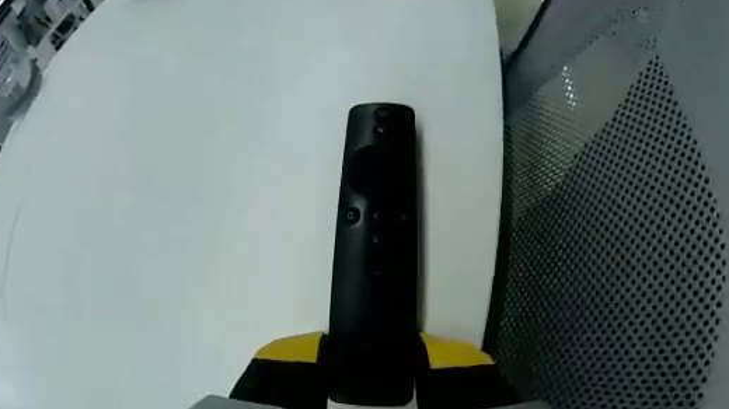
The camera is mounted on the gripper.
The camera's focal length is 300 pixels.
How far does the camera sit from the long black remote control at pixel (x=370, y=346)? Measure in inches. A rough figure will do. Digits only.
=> 4
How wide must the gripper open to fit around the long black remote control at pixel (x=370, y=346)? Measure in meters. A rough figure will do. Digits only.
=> 0.03
